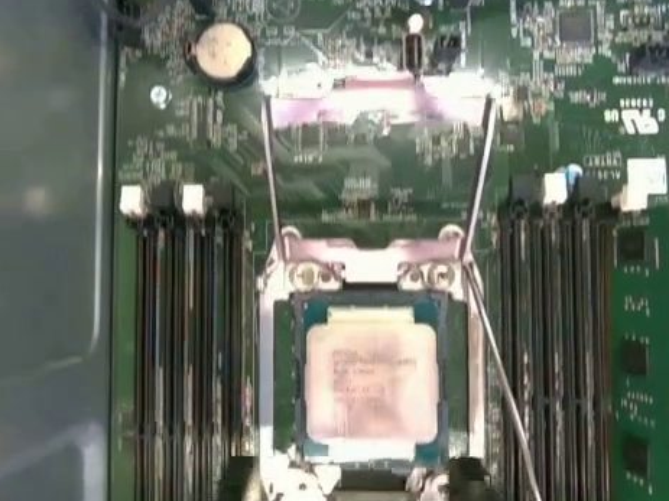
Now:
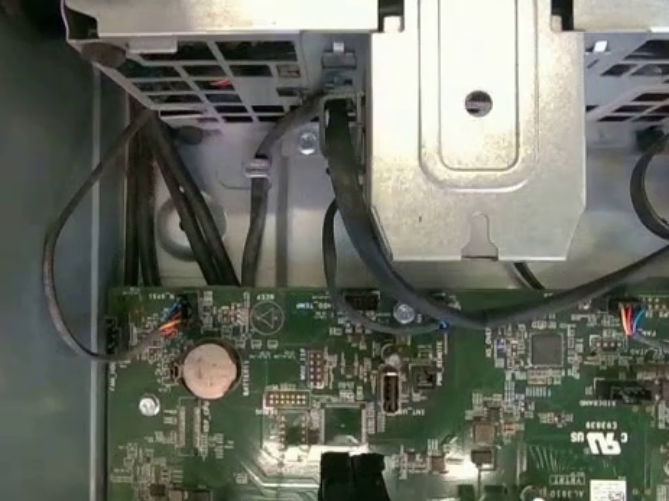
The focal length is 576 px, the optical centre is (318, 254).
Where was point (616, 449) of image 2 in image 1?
[653, 128]
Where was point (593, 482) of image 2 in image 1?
[630, 163]
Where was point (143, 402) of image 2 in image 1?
[154, 91]
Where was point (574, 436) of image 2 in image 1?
[608, 115]
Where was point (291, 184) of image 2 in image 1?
out of view
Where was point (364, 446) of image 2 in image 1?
[386, 130]
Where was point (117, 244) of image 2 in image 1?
out of view
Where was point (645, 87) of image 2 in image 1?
out of view
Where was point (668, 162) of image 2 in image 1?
out of view
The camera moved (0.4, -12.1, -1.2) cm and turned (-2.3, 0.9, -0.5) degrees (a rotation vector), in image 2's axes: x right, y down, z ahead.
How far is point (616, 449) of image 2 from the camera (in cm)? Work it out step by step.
Same point in image 1: (653, 128)
Lens distortion: small
Corrected for the turn = (653, 128) rotated by (2.3, -0.9, 0.5) degrees = (645, 108)
Disparity in y = 108 - 449 = -341 px
Pixels from centre = 108 - 254 = -146 px
Depth = (focal length * move down - pixels from centre * move ahead) / disparity = (576 * (-12.1) - (-146) * (-1.2)) / (-341) = (-6969.6 - 175.2) / (-341) = -7144.8 / (-341) = 21.0 cm
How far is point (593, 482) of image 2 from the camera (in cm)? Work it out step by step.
Same point in image 1: (630, 163)
Lens distortion: small
Corrected for the turn = (630, 163) rotated by (2.3, -0.9, 0.5) degrees = (621, 143)
Disparity in y = 143 - 482 = -339 px
Pixels from centre = 143 - 254 = -111 px
Depth = (focal length * move down - pixels from centre * move ahead) / disparity = (576 * (-12.1) - (-111) * (-1.2)) / (-339) = (-6969.6 - 133.2) / (-339) = -7102.8 / (-339) = 21.0 cm
